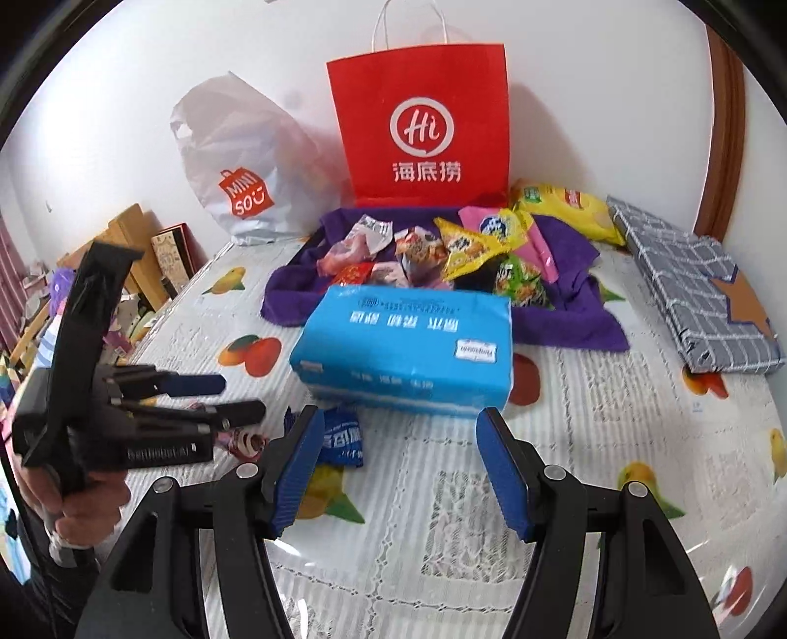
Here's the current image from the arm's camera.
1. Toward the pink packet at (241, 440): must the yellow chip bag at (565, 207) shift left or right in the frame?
Left
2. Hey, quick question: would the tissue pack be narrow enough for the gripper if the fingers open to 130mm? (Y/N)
Y
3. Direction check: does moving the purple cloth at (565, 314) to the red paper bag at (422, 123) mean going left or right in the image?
Left
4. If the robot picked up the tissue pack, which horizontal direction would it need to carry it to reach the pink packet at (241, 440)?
Left
